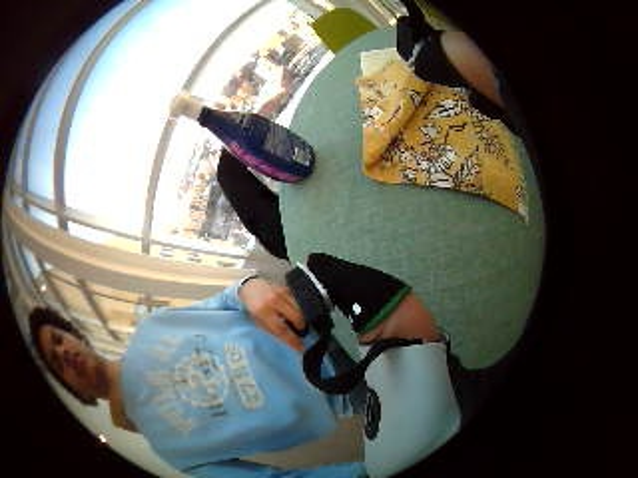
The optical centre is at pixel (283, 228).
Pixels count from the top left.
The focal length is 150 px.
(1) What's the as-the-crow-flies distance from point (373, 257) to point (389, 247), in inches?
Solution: 1.1
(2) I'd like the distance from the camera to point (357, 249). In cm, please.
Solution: 21.6
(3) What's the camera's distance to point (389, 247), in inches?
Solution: 7.0
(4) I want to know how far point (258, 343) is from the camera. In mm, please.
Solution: 282
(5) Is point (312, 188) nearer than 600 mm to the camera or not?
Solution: yes
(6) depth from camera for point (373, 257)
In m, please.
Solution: 0.194
